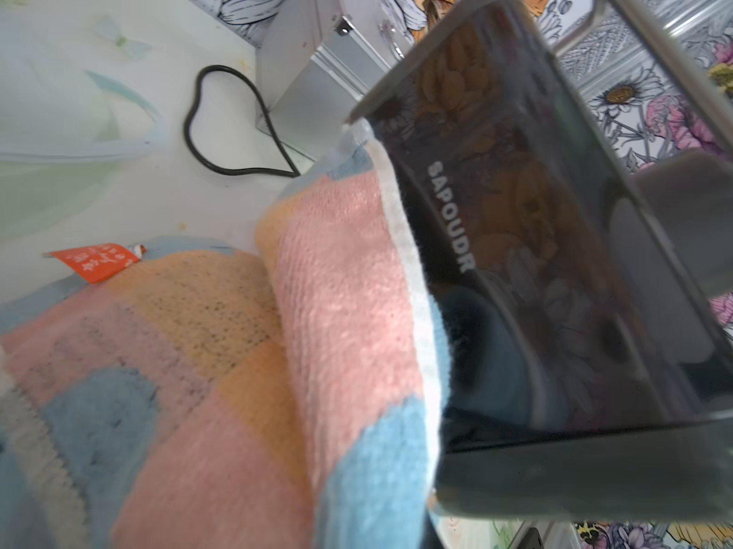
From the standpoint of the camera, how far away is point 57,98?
23.8 centimetres

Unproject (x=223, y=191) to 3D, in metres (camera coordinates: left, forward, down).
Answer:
(0.143, 0.313, -0.079)

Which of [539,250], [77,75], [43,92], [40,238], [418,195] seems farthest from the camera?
[77,75]

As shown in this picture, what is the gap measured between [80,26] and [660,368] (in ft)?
1.465

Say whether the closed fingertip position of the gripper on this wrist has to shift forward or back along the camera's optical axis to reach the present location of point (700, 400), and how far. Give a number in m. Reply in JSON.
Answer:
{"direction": "back", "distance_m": 0.022}

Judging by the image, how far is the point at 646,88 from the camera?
63.3 cm

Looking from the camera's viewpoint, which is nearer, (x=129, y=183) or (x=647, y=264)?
(x=647, y=264)

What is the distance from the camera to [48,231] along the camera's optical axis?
206mm

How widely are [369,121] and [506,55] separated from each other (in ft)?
0.212

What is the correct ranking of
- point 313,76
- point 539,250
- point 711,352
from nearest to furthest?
1. point 711,352
2. point 539,250
3. point 313,76

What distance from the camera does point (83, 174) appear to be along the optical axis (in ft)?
0.761

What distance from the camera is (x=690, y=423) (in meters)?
0.075

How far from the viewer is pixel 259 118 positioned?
382 millimetres

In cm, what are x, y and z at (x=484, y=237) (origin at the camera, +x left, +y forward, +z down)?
(-4.5, 11.6, -1.3)

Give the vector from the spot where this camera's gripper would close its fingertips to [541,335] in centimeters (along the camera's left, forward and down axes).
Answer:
(-5.4, 0.2, -2.9)

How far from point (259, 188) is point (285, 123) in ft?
0.317

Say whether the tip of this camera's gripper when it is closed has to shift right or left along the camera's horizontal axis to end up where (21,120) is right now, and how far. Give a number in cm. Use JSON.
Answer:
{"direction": "left", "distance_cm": 24.1}

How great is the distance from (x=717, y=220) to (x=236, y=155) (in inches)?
15.14

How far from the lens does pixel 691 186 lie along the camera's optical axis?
0.492 feet

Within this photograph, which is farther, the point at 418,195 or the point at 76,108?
the point at 76,108

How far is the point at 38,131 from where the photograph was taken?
0.222 metres

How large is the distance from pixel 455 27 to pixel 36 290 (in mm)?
263

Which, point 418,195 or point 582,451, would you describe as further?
point 418,195

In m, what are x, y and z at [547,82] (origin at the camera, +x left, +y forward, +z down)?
(-0.065, 0.107, -0.065)

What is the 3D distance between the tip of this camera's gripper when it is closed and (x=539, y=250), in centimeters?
7.9

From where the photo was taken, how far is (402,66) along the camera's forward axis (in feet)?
0.466

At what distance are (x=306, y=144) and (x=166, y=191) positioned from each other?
0.198m
